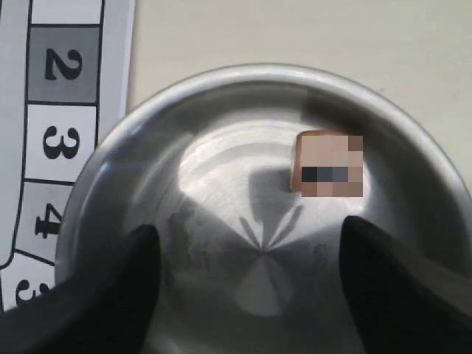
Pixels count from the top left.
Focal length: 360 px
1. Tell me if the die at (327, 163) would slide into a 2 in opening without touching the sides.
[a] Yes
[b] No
a
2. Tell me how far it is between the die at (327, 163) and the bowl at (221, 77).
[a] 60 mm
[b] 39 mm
a
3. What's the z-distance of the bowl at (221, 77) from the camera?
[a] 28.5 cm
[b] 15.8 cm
b
